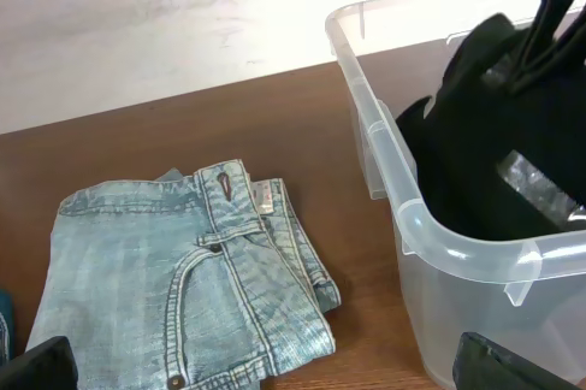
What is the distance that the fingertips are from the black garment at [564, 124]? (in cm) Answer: 18.1
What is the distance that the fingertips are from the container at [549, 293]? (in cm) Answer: 11.4
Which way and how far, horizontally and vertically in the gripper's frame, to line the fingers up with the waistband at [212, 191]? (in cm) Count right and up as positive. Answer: (-4.7, -5.4)
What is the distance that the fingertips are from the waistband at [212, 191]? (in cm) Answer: 24.7
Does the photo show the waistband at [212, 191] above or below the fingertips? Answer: above
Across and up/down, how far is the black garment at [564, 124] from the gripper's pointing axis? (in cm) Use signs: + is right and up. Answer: (13.9, 3.2)
